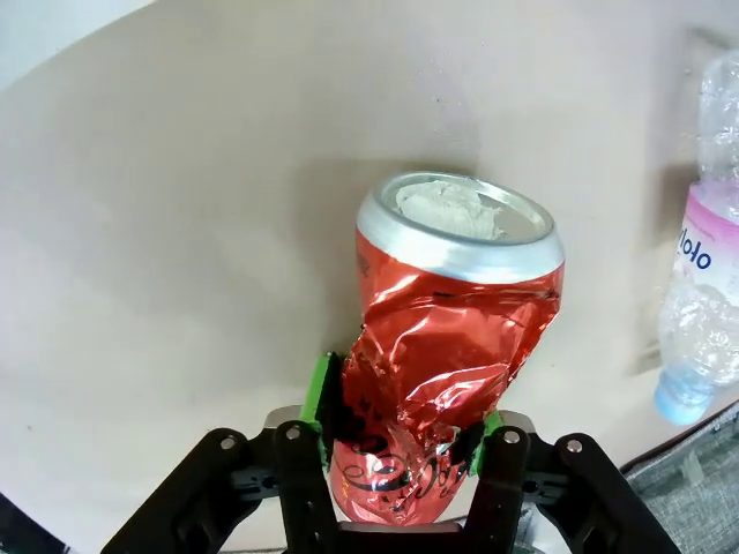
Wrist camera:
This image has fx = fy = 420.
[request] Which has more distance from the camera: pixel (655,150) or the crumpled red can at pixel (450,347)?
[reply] Pixel (655,150).
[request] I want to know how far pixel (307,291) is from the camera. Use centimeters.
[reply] Roughly 13.8 cm.
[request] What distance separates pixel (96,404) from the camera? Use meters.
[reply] Roughly 0.159 m.
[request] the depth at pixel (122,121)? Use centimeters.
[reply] Roughly 10.1 cm.
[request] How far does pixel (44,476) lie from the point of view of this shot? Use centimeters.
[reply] Roughly 19.3 cm.
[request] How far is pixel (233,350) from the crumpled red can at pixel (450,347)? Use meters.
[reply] Roughly 0.087 m.
